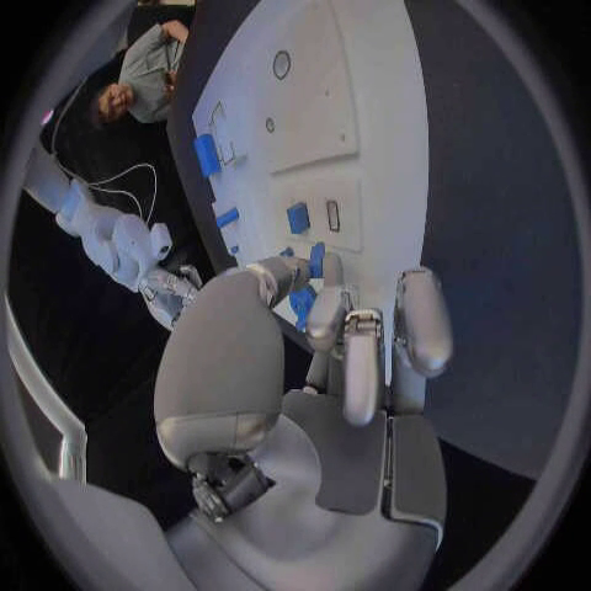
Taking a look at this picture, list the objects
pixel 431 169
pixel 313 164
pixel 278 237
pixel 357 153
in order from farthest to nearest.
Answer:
1. pixel 278 237
2. pixel 313 164
3. pixel 357 153
4. pixel 431 169

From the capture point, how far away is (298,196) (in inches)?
6.39

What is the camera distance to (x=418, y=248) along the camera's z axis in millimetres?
108

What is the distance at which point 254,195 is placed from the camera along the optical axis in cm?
21.4

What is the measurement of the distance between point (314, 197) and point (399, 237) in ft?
0.270

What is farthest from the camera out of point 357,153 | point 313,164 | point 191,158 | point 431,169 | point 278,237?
point 191,158

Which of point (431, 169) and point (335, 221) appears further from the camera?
point (335, 221)

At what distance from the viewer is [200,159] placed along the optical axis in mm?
216

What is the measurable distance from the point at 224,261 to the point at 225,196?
221mm

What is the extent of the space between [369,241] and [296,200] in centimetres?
8.4

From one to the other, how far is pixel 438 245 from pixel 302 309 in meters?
0.175

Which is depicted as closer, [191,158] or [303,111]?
[303,111]

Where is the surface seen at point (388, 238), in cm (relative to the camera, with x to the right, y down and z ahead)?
(7.6, -3.7, 12.3)

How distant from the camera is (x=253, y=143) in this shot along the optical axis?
0.553 feet

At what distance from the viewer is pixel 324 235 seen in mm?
163

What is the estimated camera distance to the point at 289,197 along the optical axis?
172 millimetres

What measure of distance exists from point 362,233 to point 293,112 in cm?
10.6

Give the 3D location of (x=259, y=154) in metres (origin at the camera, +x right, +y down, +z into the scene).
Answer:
(-0.045, -0.136, 0.172)

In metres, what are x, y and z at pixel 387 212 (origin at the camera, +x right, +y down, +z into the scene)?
(0.071, -0.052, 0.113)

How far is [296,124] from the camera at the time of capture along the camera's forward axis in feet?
0.388

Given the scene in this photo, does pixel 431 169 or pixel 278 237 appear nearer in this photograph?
pixel 431 169

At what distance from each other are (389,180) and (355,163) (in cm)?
2.9

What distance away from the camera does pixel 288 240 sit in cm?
21.2
